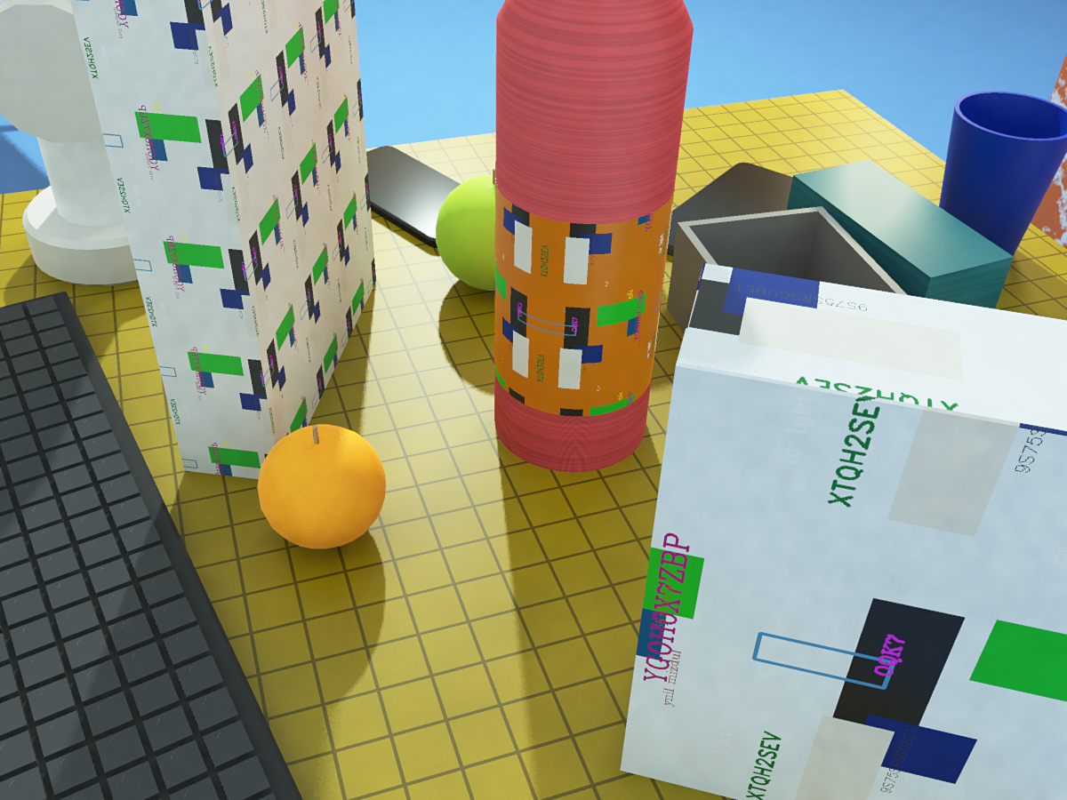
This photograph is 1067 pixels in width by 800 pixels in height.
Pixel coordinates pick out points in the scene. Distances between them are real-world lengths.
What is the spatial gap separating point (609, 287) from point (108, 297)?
37.4cm

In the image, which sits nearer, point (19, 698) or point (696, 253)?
point (19, 698)

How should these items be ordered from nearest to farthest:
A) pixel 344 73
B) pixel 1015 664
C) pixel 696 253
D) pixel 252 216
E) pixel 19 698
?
1. pixel 1015 664
2. pixel 19 698
3. pixel 252 216
4. pixel 344 73
5. pixel 696 253

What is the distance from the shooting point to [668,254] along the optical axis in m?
0.77

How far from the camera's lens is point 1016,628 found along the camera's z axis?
0.34 m

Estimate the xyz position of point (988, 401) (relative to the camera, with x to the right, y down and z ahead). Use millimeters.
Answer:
(129, 0, 301)

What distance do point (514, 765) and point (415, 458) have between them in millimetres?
199

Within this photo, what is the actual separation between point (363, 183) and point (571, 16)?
0.867ft

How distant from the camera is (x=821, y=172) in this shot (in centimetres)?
72.5

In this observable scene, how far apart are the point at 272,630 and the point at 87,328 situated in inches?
11.40

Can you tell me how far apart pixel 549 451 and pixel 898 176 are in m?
0.47

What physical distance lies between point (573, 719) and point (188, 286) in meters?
0.27

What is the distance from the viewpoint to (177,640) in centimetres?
47.0

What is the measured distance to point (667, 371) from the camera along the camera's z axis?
661 millimetres

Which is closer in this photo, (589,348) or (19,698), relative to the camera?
(19,698)

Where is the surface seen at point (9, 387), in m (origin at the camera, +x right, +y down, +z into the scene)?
(-0.298, -0.007, 0.605)

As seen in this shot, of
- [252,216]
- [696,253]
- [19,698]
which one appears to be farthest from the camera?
[696,253]

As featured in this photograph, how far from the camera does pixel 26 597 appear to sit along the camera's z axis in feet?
1.60

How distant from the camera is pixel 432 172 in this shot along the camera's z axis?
2.767ft

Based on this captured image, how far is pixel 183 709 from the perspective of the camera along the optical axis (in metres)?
0.45

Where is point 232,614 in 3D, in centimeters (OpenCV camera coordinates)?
(-14.2, 10.1, 50.4)

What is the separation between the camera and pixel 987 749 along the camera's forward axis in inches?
14.86

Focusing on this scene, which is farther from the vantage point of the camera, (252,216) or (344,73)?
(344,73)
